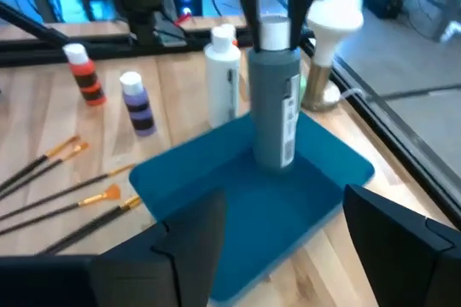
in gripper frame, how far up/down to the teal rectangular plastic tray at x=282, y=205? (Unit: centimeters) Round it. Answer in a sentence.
For the arm to point straight at the teal rectangular plastic tray at x=282, y=205, its up/down shift in the tool frame is 15 centimeters down.
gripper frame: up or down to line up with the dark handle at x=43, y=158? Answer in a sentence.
For pointing at the dark handle at x=43, y=158, the required vertical shift in the end effector's frame is down.
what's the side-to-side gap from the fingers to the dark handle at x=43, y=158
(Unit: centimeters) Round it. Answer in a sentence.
Laterally, the dark handle at x=43, y=158 lies away from the gripper tips by 33 centimeters to the left.
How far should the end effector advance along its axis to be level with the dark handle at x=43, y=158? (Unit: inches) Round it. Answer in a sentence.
Projected onto the approach axis, the distance from the fingertips to the dark handle at x=43, y=158 comes to 10 inches.
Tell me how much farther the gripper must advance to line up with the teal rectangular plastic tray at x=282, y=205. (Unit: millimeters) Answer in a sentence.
Projected onto the approach axis, the distance from the fingertips to the teal rectangular plastic tray at x=282, y=205 comes to 238 millimeters.
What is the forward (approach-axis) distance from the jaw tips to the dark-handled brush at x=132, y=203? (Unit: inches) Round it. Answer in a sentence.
Moving straight along its axis, the tool tip reaches the level of the dark-handled brush at x=132, y=203 after 9 inches.
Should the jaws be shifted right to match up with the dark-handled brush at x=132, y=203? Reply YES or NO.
NO.
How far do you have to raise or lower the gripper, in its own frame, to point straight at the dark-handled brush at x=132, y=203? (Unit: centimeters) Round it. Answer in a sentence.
The TCP, moving up or down in the gripper's frame to center on the dark-handled brush at x=132, y=203, needs to go 13 centimeters down.
